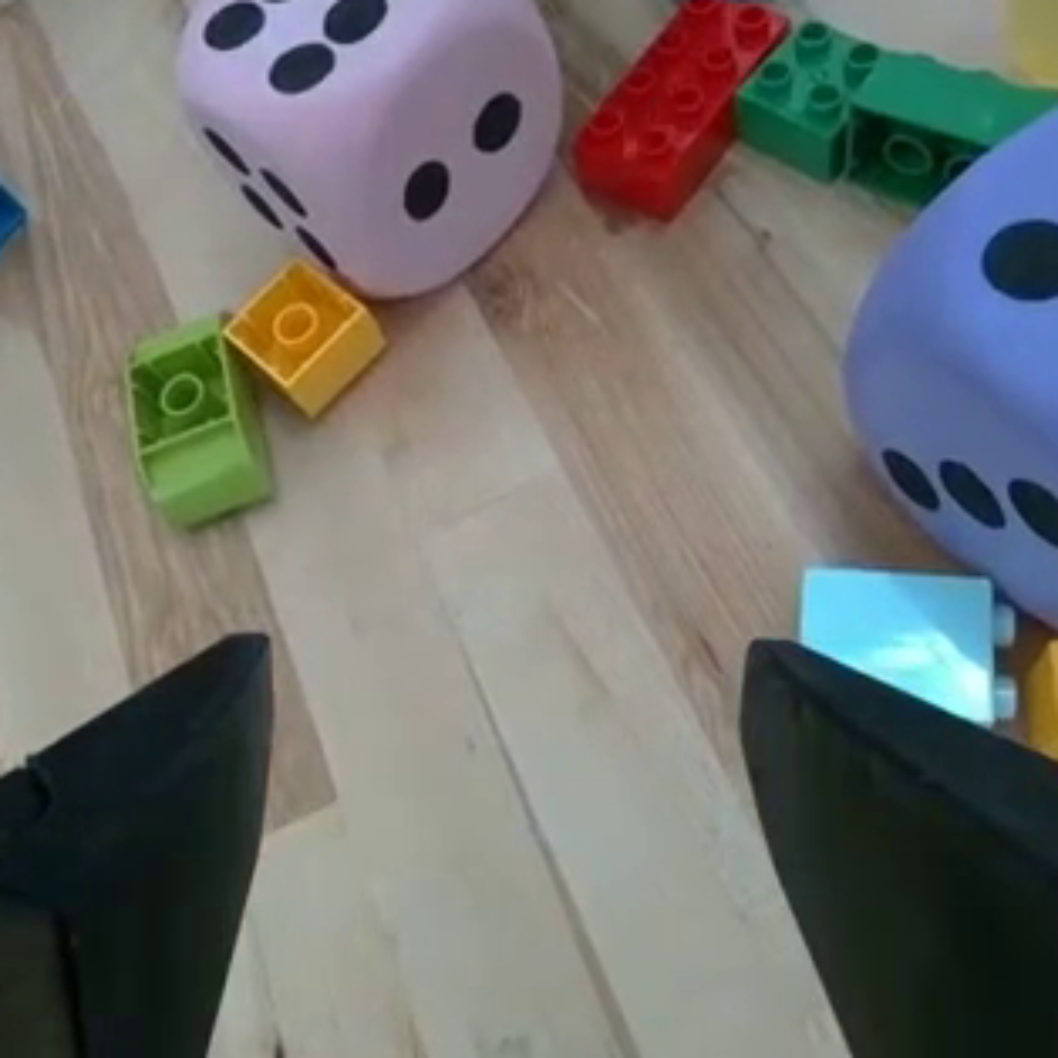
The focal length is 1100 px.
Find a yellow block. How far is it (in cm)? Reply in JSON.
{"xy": [308, 335], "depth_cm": 30.6}
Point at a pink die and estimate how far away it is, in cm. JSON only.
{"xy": [365, 62], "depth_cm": 26.6}
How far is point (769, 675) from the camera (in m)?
0.100
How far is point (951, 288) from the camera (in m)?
0.197
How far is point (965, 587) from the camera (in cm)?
23.4
